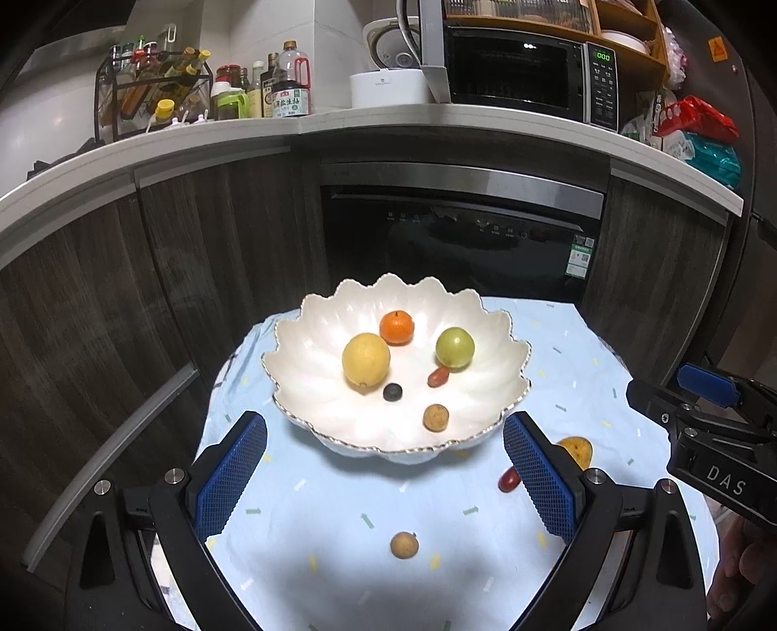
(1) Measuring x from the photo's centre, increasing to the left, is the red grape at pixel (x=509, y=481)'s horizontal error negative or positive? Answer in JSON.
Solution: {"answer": "negative"}
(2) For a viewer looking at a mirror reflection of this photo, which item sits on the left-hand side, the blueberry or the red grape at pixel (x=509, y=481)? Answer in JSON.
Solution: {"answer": "the red grape"}
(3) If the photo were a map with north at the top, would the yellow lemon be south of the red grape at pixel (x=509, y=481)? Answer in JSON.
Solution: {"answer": "no"}
